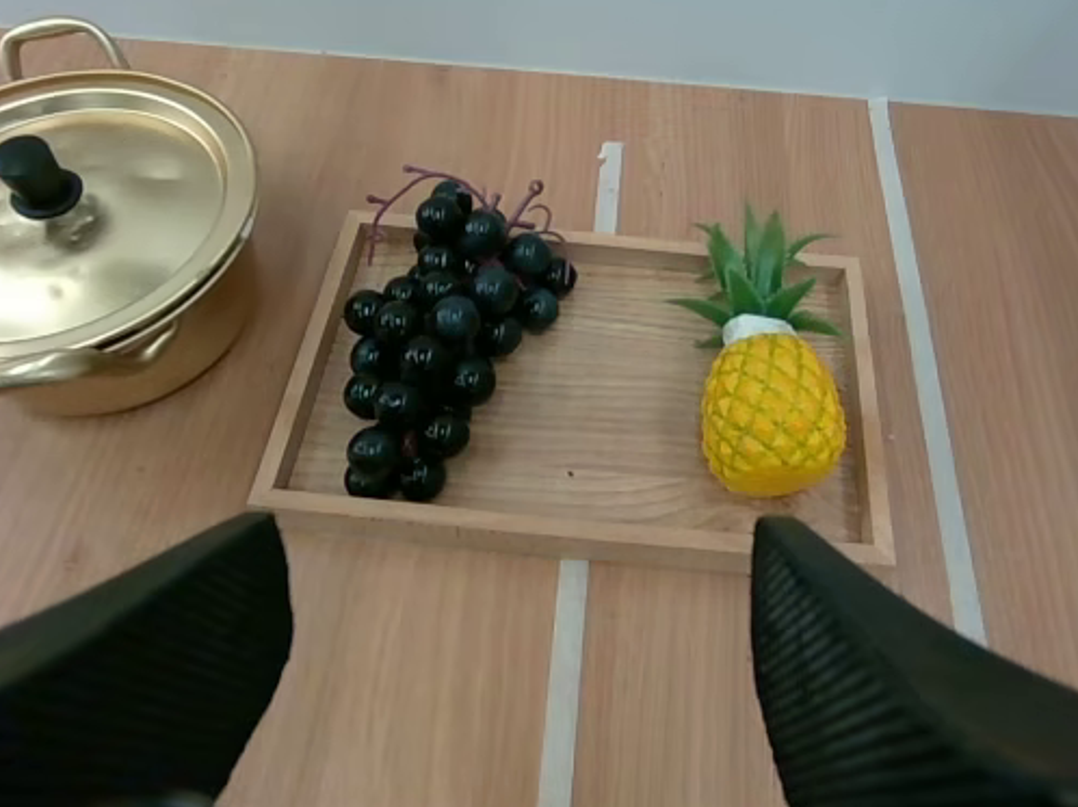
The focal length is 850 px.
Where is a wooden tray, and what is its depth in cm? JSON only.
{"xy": [581, 468], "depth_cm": 37.0}
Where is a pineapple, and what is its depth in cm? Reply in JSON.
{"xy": [769, 405], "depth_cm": 32.8}
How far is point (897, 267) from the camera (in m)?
0.46
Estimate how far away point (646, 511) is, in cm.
36.1
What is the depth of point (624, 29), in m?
0.50
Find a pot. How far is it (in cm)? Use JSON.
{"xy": [85, 200], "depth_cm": 35.5}
